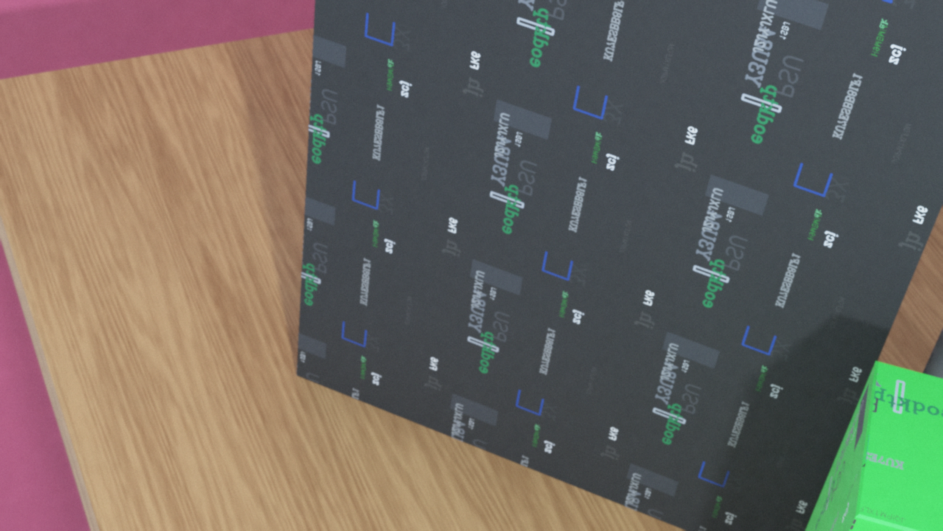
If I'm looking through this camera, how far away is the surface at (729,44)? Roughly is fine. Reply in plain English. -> Somewhere near 52 cm.
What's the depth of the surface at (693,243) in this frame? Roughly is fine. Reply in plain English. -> Approximately 57 cm.
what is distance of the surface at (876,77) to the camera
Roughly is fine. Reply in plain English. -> Its depth is about 50 cm.
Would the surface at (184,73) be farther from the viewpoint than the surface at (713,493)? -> Yes.
